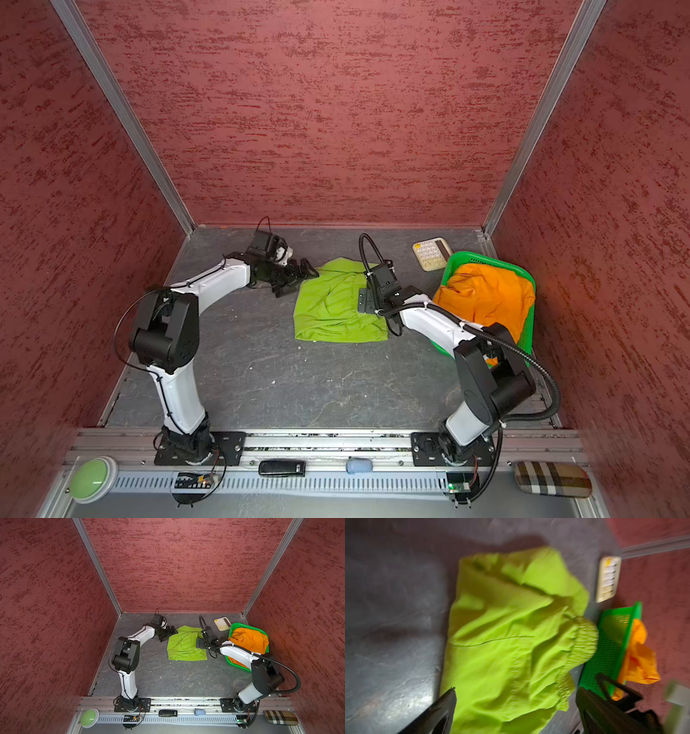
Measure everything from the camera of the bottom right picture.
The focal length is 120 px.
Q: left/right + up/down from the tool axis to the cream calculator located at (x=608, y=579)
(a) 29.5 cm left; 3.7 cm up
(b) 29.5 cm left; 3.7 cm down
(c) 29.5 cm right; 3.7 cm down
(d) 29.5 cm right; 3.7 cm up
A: (d)
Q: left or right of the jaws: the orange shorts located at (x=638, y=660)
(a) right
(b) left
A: (a)
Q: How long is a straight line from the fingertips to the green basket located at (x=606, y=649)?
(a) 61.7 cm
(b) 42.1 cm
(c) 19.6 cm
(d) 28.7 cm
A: (b)
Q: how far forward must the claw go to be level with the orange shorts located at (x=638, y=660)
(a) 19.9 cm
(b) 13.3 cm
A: (a)
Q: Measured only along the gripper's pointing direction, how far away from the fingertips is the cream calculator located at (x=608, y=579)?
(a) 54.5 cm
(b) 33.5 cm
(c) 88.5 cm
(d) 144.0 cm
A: (b)
